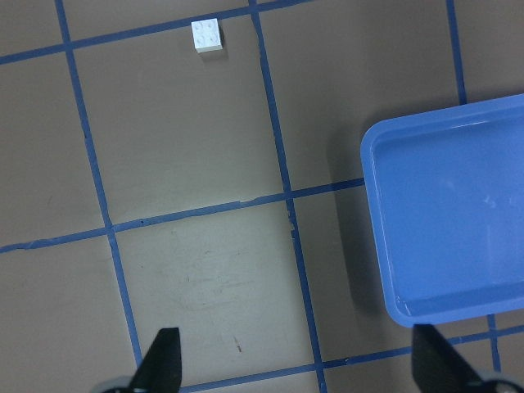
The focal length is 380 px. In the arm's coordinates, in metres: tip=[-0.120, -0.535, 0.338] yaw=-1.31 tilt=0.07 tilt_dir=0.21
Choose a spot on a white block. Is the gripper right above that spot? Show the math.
White block: at (206, 33)
Spot straight below the gripper: (275, 230)
Offset right in the image ≈ -0.078 m
Offset up in the image ≈ 0.243 m
Image right, in the arm's axes = (cos(yaw), sin(yaw)) = (cos(-1.31), sin(-1.31)) = (0.258, -0.966)
Image up, in the arm's axes = (-sin(yaw), cos(yaw)) = (0.966, 0.258)
Move = offset right · image right + offset up · image up = -0.078 · (0.258, -0.966) + 0.243 · (0.966, 0.258) = (0.215, 0.138) m
Target = tip + move = (-0.120, -0.535) + (0.215, 0.138) = (0.095, -0.397) m
Length of the move = √(0.215² + 0.138²) = 0.255 m
Lined up (within 0.02 m)? 0.255 ≥ 0.02, so no
